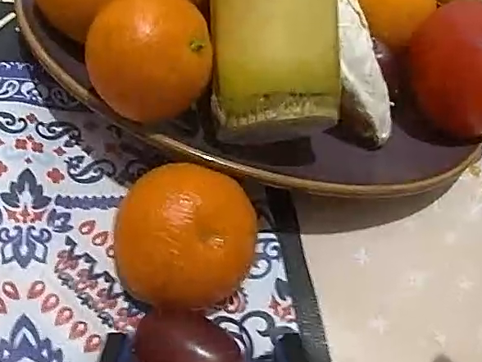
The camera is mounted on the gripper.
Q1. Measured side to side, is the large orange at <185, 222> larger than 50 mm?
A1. nope

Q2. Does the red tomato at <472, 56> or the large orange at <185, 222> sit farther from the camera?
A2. the red tomato

